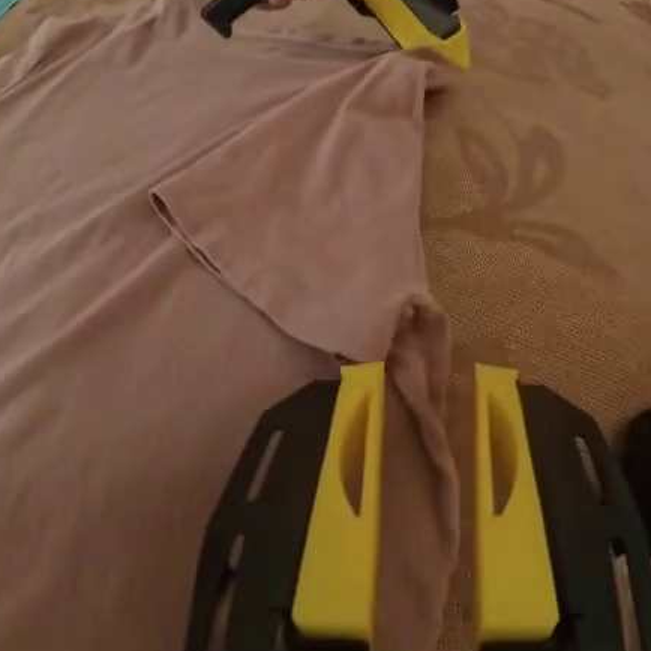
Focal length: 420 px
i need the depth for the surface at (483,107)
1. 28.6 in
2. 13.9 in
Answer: 2. 13.9 in
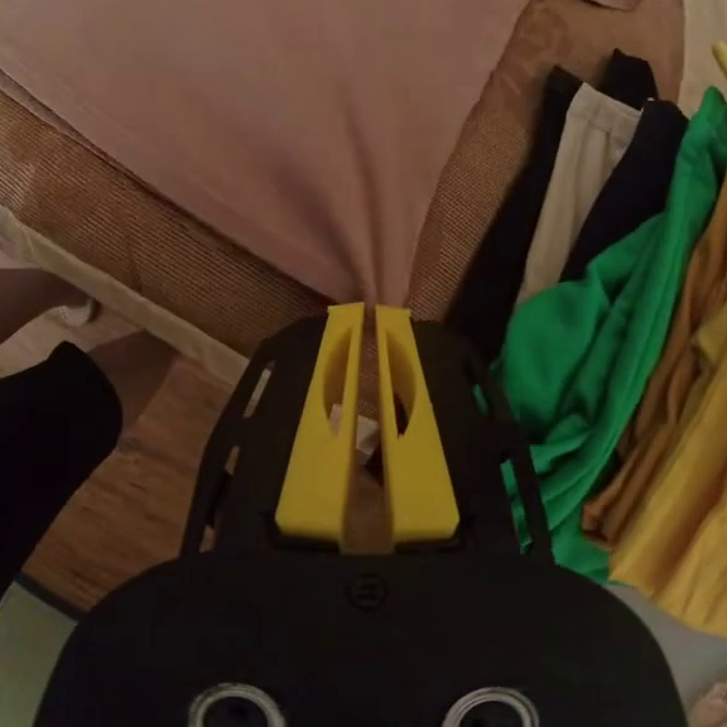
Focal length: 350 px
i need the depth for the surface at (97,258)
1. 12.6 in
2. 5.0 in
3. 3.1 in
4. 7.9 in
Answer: 4. 7.9 in
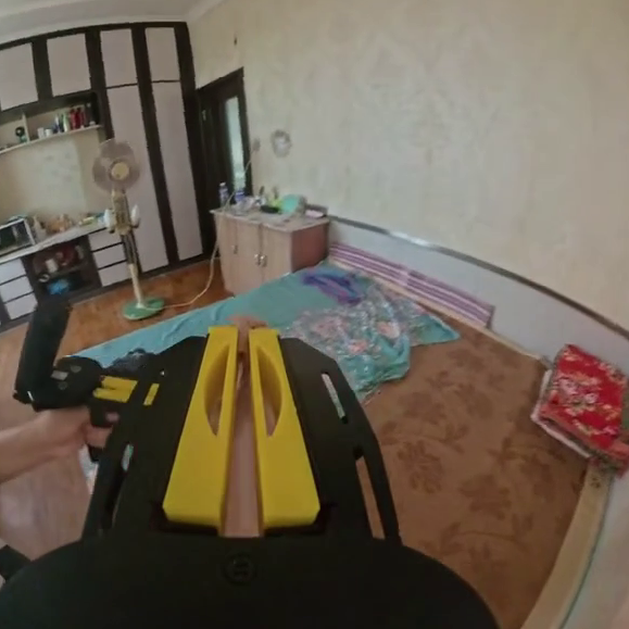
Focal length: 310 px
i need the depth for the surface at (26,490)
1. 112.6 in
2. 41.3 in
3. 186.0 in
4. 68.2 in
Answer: 2. 41.3 in
